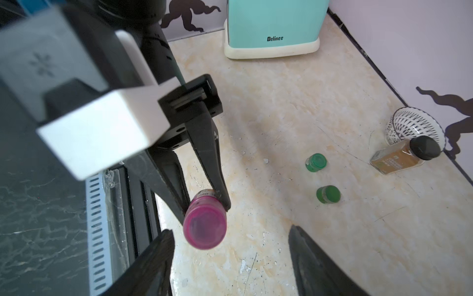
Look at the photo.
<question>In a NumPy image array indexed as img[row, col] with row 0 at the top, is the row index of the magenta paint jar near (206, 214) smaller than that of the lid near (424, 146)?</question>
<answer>no</answer>
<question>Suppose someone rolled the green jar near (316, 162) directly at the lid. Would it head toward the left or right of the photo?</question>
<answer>right</answer>
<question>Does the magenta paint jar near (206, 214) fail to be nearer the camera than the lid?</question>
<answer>no</answer>
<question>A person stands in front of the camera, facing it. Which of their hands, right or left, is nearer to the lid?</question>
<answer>left</answer>
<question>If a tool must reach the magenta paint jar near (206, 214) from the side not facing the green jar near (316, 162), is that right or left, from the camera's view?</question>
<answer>left</answer>
